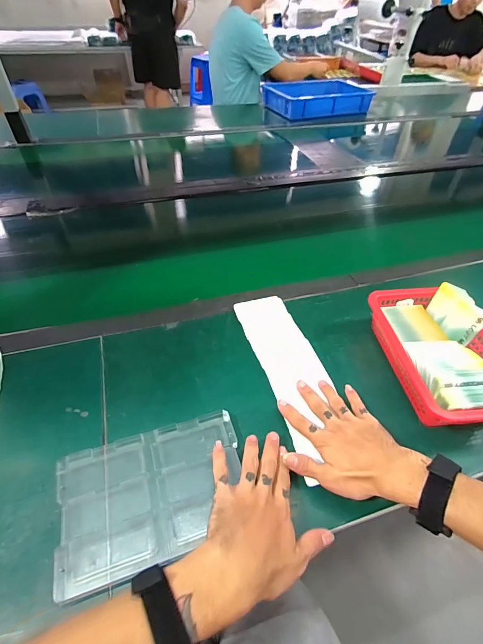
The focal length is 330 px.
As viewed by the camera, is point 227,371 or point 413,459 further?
point 227,371

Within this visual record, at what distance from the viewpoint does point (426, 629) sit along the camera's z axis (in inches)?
33.96

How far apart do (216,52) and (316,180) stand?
1303 millimetres

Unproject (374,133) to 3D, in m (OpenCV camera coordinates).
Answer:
(0.855, -1.205, 2.129)

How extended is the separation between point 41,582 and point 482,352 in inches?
23.84

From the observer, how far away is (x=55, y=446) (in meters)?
0.411

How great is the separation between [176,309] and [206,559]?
39.8 cm

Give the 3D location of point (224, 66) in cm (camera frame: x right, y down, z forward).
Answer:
(-8.8, -134.9, 175.1)

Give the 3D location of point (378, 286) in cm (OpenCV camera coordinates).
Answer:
(25.6, -6.6, 61.9)

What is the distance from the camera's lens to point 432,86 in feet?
6.105

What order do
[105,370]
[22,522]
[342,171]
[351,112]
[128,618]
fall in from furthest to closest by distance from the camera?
[351,112] → [342,171] → [105,370] → [22,522] → [128,618]

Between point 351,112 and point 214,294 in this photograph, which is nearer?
point 214,294

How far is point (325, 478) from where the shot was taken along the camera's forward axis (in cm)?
35.1

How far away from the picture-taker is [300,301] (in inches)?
23.32

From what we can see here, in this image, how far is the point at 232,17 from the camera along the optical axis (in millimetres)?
1610

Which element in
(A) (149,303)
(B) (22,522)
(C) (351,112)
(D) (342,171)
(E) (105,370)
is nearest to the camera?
(B) (22,522)

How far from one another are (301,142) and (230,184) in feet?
1.734

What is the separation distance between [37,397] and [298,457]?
363 mm

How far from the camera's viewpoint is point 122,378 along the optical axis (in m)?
0.479

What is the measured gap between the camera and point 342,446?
372mm

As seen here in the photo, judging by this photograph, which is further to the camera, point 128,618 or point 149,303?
point 149,303

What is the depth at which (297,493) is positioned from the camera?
38.0 cm

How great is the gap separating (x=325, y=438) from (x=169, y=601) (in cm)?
22.4
